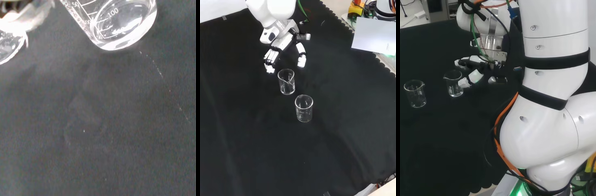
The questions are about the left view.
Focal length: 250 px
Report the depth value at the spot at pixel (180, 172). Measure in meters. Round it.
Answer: ~0.14 meters
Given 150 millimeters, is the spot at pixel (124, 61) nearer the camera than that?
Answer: no
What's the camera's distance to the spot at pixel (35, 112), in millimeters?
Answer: ~223 millimeters
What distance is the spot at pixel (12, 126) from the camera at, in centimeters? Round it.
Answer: ~23 centimeters
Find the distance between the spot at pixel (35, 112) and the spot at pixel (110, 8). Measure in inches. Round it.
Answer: ~4 inches
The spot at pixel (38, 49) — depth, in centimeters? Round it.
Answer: ~27 centimeters
